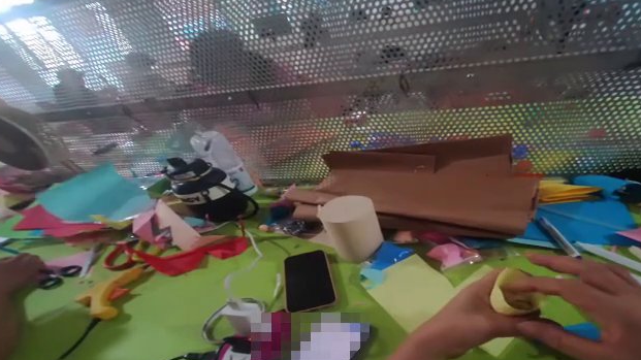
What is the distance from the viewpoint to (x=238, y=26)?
3770 mm

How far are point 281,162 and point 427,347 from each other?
0.797 metres

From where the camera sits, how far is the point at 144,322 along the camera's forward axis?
1.661 feet

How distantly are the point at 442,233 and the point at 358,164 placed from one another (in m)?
0.292

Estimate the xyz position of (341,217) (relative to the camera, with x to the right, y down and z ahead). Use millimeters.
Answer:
(29, 69, 462)

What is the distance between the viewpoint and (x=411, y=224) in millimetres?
518

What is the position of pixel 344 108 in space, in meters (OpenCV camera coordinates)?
(0.121, -0.419, 1.600)

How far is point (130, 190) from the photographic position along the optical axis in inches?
39.60

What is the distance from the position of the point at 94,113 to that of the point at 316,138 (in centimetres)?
55.1

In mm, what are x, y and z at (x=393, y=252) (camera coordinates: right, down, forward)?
(112, 147, 482)

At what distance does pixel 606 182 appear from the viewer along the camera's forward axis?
51.4cm

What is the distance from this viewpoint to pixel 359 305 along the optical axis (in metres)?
0.418

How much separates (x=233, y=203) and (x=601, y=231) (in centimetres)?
70.4

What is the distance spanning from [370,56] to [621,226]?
658.5 centimetres

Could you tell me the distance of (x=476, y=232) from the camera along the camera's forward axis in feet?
1.504

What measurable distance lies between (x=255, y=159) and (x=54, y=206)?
1.568ft

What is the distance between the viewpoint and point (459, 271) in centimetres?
41.6

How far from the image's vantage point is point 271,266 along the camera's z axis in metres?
0.553
